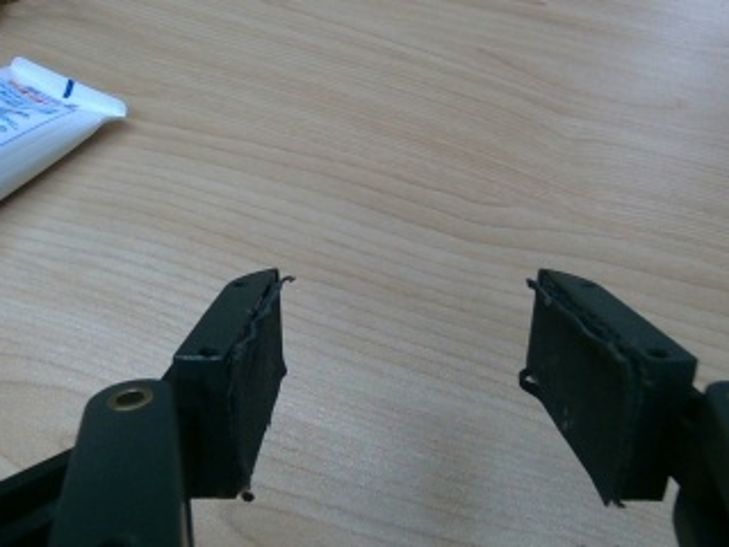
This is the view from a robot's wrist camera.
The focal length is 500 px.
1. Please compute the straight-line distance between the spot at 210,427 and the spot at 292,156. [cm]
Approx. 14.3 cm
2. depth from camera for the spot at 659,513
[cm]
Approx. 12.7 cm
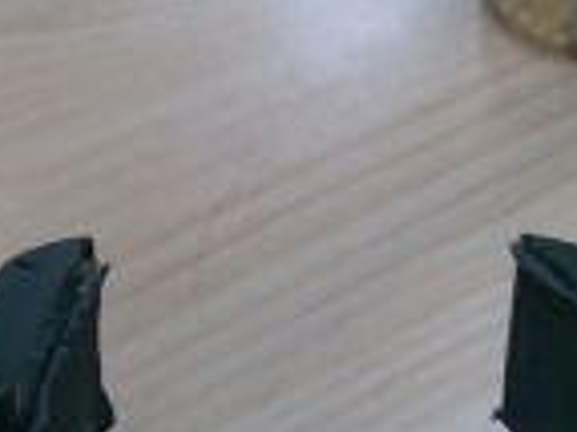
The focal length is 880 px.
3. Please compute the straight-line distance between the spot at 199,62 and the spot at 219,179. [cm]
Approx. 4.8 cm
4. depth from camera for the spot at 478,288
[cm]
Approx. 20.9 cm
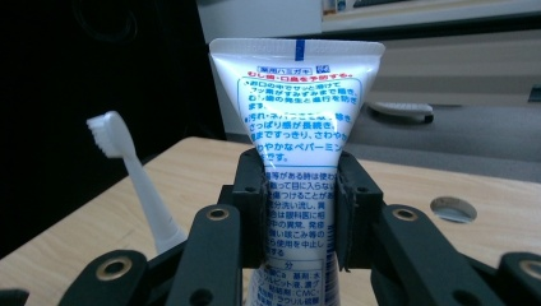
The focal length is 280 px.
5. Please compute the straight-line distance between the spot at 91,75 and the spot at 213,26. [cm]
Approx. 64.8 cm
6. depth from camera for the spot at 398,154
[cm]
Approx. 141.0 cm
